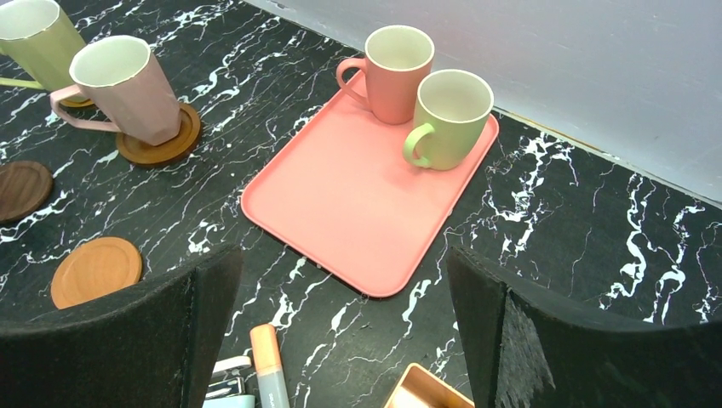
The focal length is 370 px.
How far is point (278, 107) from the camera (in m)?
0.526
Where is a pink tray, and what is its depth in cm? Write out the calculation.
Pixel: (357, 207)
Opposite edges: (303, 128), (446, 216)
Span in pixels = √((446 − 303)² + (216 − 128)²) = 168 px
True span ≈ 21.9 cm
Depth = focal length × true span ÷ span in pixels = 370 × 21.9 ÷ 168 = 48.2 cm
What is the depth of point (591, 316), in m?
0.074
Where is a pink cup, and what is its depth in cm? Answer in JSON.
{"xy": [118, 95], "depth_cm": 38.8}
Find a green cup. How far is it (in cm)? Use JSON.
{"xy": [41, 40], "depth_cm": 43.1}
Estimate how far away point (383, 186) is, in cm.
45.7
